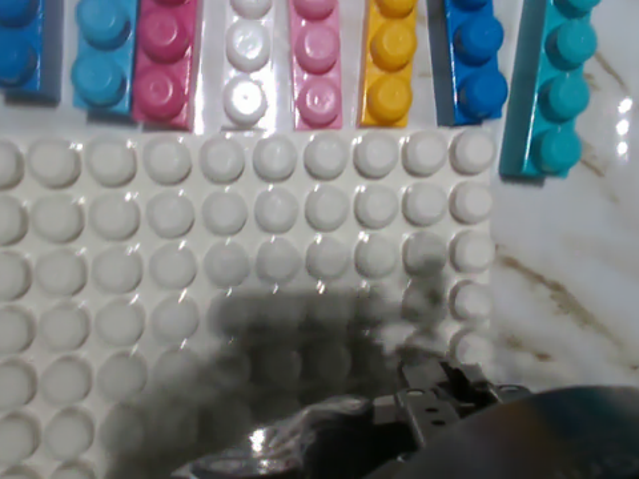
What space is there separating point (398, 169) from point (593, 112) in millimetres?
156

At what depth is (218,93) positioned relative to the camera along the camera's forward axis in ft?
1.281

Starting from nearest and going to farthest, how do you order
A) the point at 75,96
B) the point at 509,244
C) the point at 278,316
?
the point at 75,96 → the point at 278,316 → the point at 509,244

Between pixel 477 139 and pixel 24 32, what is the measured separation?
27.4 cm

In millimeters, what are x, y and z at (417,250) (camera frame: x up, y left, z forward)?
(-7, -63, 388)

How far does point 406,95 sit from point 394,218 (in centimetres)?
7.8

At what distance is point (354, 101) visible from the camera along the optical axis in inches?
15.98

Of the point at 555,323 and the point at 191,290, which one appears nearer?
the point at 191,290

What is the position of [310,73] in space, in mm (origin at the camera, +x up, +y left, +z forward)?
(104, 5, 379)

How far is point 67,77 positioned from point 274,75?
0.128 m

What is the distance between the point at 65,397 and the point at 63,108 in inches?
6.99

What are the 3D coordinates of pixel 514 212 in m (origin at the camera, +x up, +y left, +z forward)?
(0.019, -0.139, 0.425)

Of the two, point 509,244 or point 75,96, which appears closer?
point 75,96

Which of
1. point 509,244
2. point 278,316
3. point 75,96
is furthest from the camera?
point 509,244

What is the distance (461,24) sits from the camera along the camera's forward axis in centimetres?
36.8

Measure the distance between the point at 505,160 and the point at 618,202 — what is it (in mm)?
96

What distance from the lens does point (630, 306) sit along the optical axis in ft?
1.445

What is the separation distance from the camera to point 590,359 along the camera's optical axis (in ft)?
1.442

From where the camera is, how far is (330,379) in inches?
15.30

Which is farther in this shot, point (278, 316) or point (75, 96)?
point (278, 316)

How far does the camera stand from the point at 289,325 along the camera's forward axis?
15.08 inches

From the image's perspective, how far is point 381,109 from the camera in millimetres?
376

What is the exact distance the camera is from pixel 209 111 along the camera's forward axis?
1.282ft
